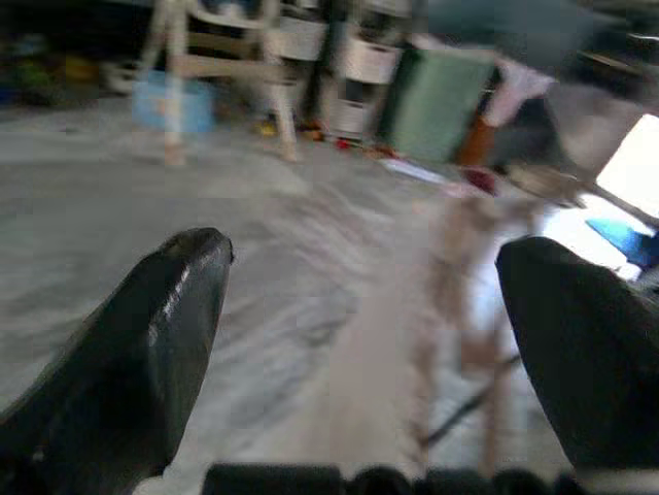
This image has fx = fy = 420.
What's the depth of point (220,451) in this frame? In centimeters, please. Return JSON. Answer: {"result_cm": 78.6}
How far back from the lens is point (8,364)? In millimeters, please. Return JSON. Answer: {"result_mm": 813}
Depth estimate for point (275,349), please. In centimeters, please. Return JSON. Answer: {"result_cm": 97.1}
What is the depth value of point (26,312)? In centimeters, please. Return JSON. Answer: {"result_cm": 89.3}
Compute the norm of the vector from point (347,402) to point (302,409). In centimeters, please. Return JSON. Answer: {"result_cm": 10.5}
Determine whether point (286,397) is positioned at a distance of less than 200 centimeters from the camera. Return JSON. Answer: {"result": true}
